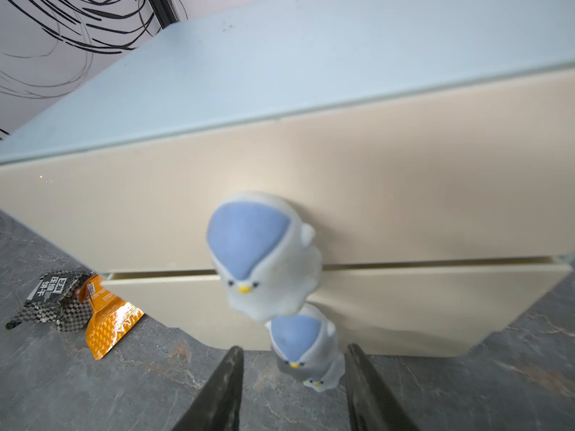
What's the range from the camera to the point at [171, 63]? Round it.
The camera is 9 cm from the point at [171, 63].
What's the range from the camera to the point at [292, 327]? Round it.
The camera is 9 cm from the point at [292, 327].
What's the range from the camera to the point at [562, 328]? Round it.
The camera is 14 cm from the point at [562, 328].
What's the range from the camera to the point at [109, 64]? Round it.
The camera is 54 cm from the point at [109, 64].
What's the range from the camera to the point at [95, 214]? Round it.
The camera is 8 cm from the point at [95, 214].
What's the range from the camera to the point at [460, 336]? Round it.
The camera is 12 cm from the point at [460, 336].
